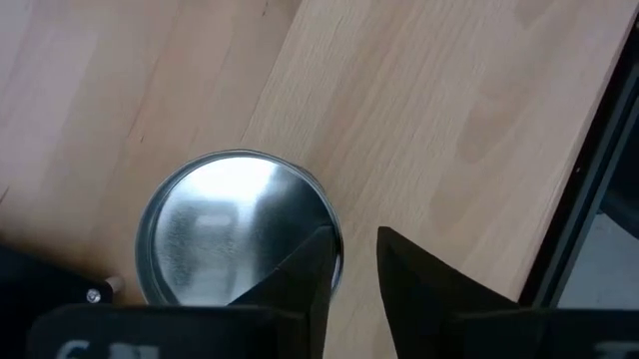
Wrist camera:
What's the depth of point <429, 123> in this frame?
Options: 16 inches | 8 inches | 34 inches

8 inches

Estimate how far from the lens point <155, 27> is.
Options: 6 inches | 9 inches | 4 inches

9 inches

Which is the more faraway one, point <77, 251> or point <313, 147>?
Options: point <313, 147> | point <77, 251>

point <77, 251>

